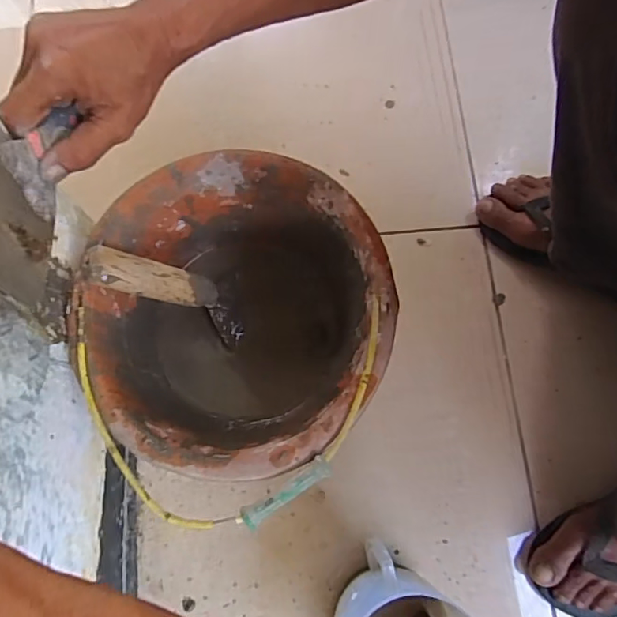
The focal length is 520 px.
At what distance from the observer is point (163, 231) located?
20.56 inches

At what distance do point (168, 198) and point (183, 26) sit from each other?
17.7 centimetres

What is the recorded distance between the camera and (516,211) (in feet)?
2.115

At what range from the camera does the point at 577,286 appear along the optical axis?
25.81 inches

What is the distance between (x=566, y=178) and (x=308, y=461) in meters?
0.319

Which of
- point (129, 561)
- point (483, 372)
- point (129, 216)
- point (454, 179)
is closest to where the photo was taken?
point (129, 216)

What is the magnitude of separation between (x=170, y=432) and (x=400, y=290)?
1.136 feet

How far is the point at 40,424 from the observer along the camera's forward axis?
394mm

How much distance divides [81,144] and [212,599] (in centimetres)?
48.2

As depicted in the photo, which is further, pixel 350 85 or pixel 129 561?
pixel 350 85

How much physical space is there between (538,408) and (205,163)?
470 millimetres

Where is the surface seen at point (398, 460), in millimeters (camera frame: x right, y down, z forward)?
(105, 177, 606)

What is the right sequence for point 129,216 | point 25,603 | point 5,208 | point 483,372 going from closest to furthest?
point 25,603
point 5,208
point 129,216
point 483,372

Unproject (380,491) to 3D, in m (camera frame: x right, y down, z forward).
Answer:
(0.083, 0.211, 0.598)

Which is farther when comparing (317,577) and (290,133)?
(290,133)

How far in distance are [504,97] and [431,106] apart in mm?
110

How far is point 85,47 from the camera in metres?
0.314

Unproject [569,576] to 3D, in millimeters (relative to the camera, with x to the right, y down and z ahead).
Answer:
(270, 277, 543)

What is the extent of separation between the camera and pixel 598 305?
65.3 cm

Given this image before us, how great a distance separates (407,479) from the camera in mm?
603

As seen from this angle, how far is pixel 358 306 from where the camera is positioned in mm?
499

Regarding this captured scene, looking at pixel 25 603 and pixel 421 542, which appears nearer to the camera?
pixel 25 603

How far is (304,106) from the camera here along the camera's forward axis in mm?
721
